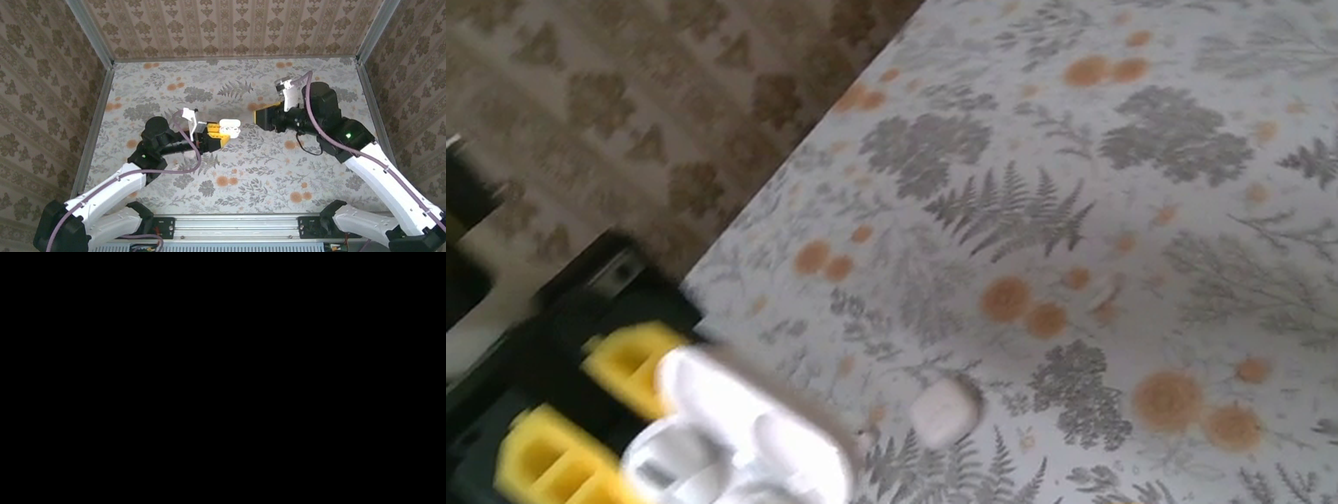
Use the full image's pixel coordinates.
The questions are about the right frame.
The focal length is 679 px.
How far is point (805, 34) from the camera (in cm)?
79.8
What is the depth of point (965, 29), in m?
0.74
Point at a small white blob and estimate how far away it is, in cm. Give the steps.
Position in the image: (941, 413)
Opposite edges: (924, 390), (967, 433)
Size in pixels = √((967 - 924)² + (433 - 390)²) = 61 px
True size ≈ 4.3 cm
Depth = focal length × true size / size in pixels = 679 × 4.3 / 61 = 47.9 cm
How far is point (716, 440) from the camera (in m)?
0.16
